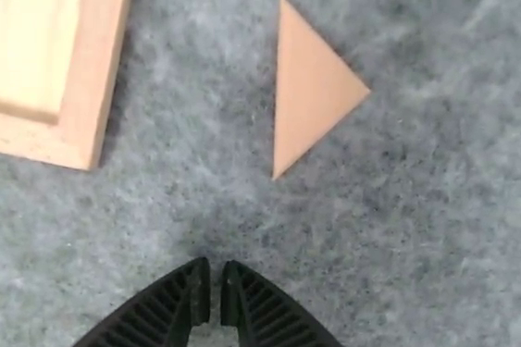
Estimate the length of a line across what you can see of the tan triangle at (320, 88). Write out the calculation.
Real size ≈ 2.5 cm
Edge pixels: (276, 87), (370, 91)
Apparent size = √((370 - 276)² + (91 - 87)²) = 94 px
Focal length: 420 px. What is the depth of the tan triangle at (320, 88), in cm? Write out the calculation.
Depth = focal length × real size / apparent size = 420 × 2.5 / 94 = 11.2 cm
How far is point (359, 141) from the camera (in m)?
0.125
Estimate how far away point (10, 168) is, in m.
0.114
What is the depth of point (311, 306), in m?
0.129
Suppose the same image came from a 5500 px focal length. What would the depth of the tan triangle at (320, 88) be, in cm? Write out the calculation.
Depth = focal length × real size / apparent size = 5500 × 2.5 / 94 = 146.3 cm
